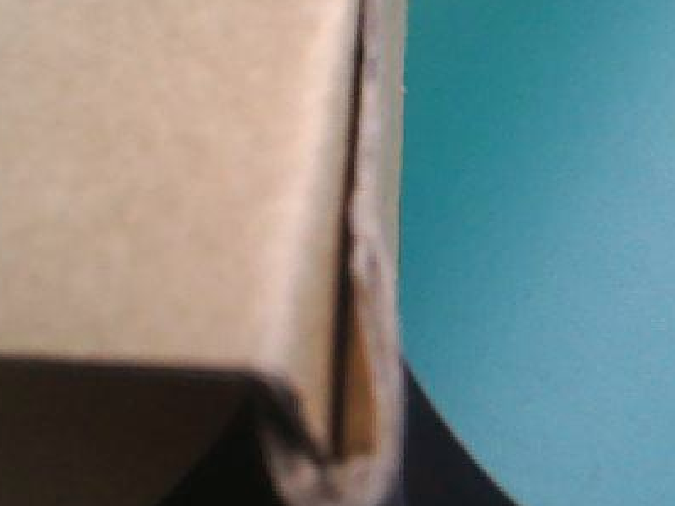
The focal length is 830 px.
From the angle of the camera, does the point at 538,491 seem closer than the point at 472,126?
Yes

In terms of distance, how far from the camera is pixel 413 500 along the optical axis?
82 mm

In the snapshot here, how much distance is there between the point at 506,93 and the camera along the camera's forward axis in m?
0.32

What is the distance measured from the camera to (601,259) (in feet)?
0.91

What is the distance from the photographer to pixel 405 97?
0.32m

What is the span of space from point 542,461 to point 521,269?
62 mm

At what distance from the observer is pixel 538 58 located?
12.82 inches

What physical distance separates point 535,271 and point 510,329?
0.076 feet

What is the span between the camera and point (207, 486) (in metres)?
0.08

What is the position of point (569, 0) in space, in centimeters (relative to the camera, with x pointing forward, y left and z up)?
(34.2, -9.6, 10.4)

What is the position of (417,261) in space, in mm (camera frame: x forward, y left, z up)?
(280, -26, -3)

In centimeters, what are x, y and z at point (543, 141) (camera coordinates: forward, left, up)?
(30.4, -7.5, 4.1)

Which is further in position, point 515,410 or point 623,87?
point 623,87

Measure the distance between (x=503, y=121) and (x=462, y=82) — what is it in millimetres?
24

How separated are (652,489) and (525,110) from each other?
0.14m

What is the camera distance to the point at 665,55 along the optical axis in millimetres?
323

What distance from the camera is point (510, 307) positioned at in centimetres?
27.0

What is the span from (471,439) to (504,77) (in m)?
0.14

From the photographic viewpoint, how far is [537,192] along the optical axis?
29.3cm

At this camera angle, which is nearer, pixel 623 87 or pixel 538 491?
pixel 538 491

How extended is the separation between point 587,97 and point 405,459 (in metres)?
0.26
